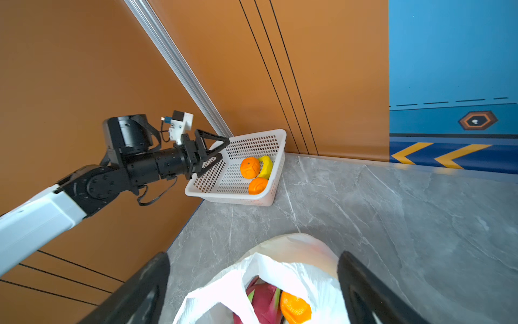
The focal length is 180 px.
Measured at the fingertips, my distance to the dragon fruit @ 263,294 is 32.7 cm.
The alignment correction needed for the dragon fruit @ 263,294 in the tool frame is 2.3 cm to the right and 29.4 cm down.
